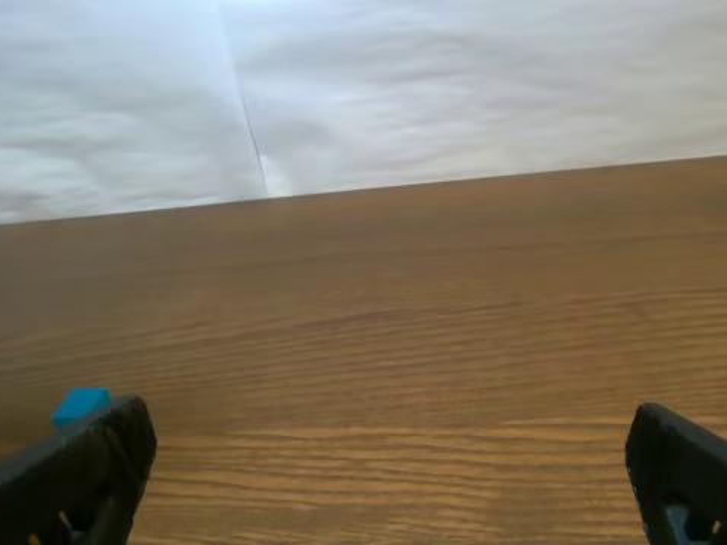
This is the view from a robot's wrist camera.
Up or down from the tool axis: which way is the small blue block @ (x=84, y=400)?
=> down
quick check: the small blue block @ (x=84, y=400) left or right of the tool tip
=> left
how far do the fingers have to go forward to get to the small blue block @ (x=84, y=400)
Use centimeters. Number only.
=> 18.0
